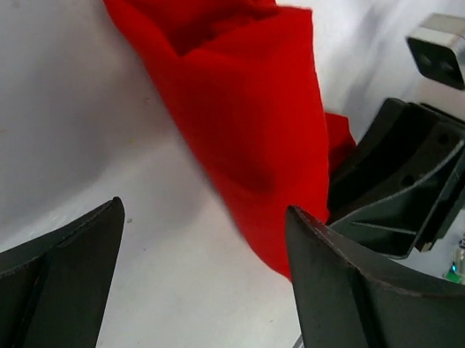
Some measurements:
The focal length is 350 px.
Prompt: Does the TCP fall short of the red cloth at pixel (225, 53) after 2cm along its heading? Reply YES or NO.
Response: YES

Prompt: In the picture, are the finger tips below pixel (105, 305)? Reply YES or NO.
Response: NO

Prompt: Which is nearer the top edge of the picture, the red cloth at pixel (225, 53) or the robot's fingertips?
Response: the red cloth at pixel (225, 53)

